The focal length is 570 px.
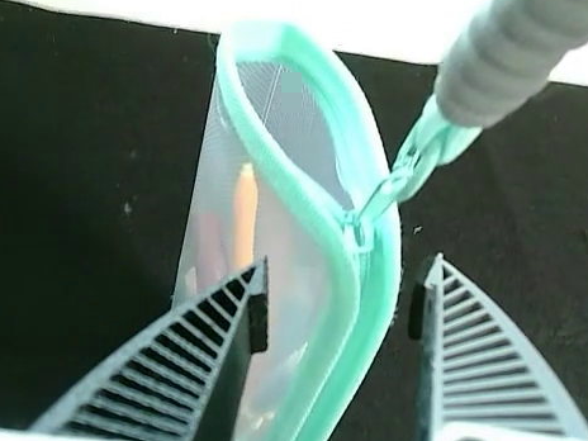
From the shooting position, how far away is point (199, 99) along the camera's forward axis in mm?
428

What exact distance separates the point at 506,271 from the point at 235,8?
324 mm

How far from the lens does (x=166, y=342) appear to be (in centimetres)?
10.7

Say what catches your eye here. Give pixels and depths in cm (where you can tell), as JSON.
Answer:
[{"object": "black tabletop", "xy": [31, 143], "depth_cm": 37.5}, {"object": "translucent mint-green zip pouch", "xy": [276, 117]}]

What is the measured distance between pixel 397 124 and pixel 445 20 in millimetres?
189

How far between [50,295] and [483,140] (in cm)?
35.5

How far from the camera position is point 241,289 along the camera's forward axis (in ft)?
0.419

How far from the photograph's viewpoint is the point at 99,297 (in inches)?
13.31

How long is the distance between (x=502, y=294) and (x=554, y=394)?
1.120ft

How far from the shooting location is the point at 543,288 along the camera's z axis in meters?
0.424

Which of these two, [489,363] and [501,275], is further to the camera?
[501,275]

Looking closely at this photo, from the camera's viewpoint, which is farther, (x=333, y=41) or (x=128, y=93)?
(x=333, y=41)

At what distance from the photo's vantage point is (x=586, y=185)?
491 mm

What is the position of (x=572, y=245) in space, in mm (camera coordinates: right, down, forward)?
(220, 19, 453)

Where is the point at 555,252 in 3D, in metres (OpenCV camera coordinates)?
(0.202, 0.025, 0.445)

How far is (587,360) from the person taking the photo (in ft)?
1.321

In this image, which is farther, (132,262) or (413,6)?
(413,6)

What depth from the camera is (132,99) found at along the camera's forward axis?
1.354 feet
